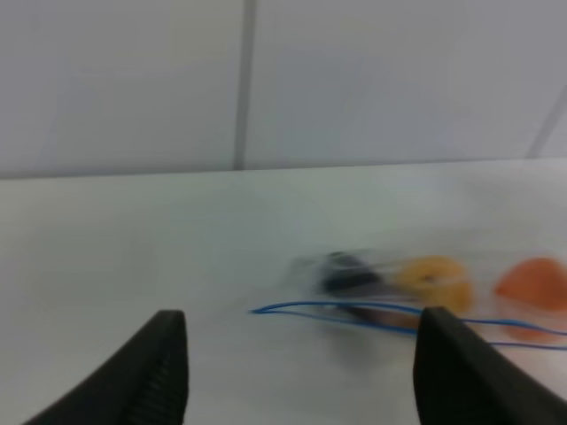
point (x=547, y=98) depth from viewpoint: 628 millimeters
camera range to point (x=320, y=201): 607 millimeters
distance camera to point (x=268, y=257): 540 millimeters
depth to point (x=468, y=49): 561 millimeters
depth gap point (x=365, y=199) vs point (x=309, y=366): 158 millimeters
